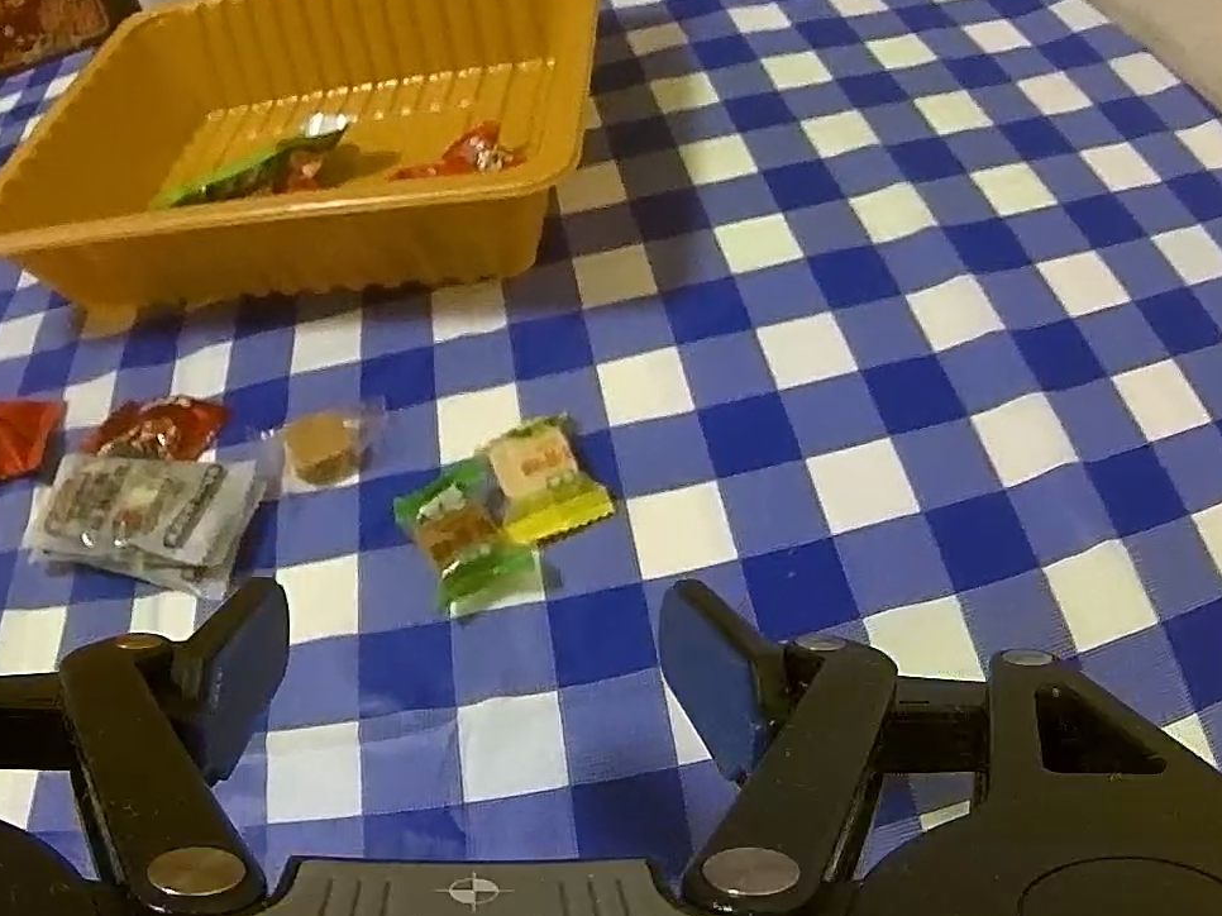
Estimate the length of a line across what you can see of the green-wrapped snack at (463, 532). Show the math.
Real span ≈ 3.8 cm
Endpoints: (435, 480), (496, 592)
Span in pixels = √((496 - 435)² + (592 - 480)²) = 128 px
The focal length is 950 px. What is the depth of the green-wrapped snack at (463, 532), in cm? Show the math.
Distance = focal length · real span / span in pixels = 950 · 3.8 / 128 = 28.2 cm
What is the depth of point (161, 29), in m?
0.492
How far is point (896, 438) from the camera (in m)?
0.268
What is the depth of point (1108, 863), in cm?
5.0
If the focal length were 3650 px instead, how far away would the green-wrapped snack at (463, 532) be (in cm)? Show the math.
Distance = focal length · real span / span in pixels = 3650 · 3.8 / 128 = 108.4 cm
